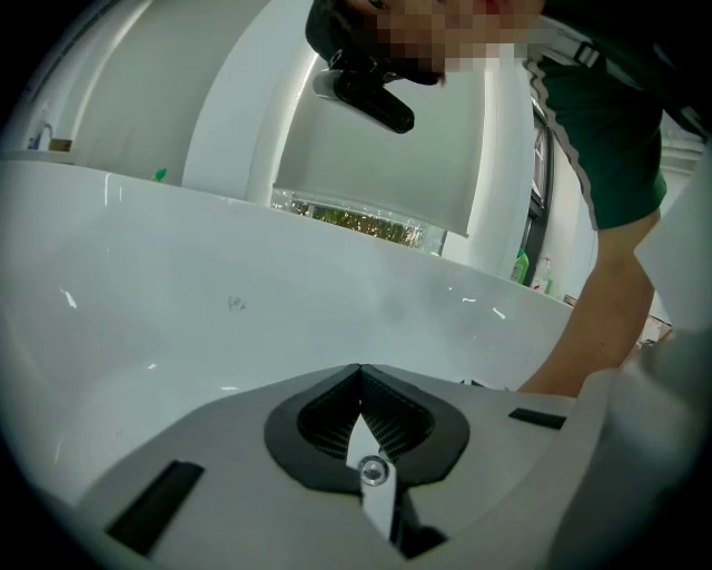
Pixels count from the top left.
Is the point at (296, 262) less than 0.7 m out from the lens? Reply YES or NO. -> YES.
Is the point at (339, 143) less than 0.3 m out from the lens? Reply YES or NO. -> NO.
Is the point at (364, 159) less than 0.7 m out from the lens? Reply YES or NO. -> YES.
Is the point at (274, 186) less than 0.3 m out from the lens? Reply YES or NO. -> NO.
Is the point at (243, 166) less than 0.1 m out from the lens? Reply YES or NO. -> NO.
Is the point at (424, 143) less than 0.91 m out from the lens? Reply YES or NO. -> YES.
